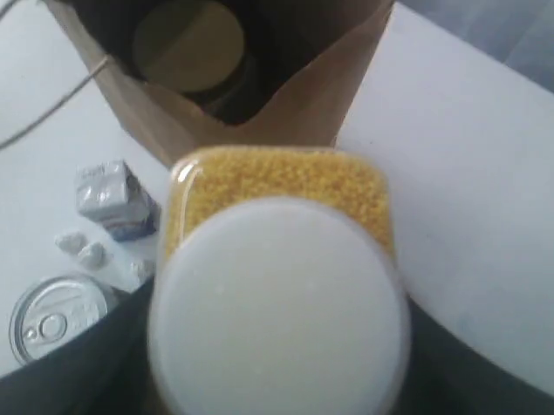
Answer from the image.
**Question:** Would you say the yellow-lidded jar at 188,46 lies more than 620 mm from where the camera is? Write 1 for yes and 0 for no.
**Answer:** 0

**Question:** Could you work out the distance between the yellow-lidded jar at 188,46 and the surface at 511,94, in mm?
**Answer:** 405 mm

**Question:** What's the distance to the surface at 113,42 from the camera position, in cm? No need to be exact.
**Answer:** 35 cm

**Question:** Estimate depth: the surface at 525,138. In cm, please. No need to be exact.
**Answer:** 51 cm

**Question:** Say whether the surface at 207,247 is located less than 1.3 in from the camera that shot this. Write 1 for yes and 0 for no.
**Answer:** 0

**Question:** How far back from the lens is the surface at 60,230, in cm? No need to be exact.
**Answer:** 47 cm

